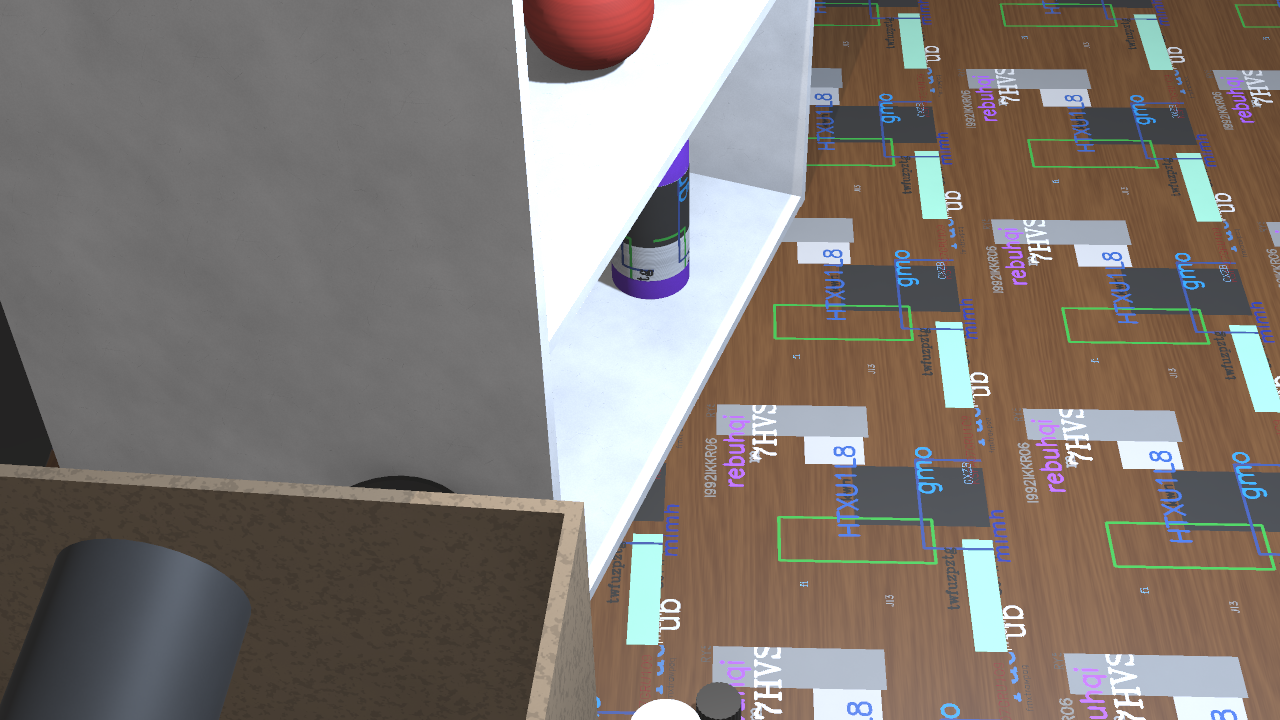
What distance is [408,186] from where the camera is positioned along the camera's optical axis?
734mm

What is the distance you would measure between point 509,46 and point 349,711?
1.030 feet

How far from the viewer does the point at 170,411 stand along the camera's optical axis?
907 mm

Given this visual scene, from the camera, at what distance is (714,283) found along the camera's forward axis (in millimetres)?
1112

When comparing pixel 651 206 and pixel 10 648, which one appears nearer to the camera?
pixel 10 648

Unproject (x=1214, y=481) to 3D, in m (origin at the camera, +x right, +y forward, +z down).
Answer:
(0.324, 0.988, 0.068)

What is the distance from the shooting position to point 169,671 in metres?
0.63

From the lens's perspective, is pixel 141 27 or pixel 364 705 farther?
pixel 364 705

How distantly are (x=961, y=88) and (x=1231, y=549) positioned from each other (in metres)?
0.45

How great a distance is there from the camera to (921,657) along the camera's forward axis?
0.90 metres

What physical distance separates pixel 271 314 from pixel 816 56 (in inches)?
24.20

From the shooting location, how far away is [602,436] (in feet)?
3.33

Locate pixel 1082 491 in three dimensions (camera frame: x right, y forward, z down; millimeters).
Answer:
(248, 985, 74)

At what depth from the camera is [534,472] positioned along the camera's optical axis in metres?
0.83

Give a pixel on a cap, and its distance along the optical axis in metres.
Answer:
(718, 702), 0.869 metres

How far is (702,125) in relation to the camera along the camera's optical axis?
1.17m

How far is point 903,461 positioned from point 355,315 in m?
0.36

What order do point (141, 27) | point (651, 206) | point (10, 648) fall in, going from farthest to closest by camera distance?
point (651, 206)
point (10, 648)
point (141, 27)
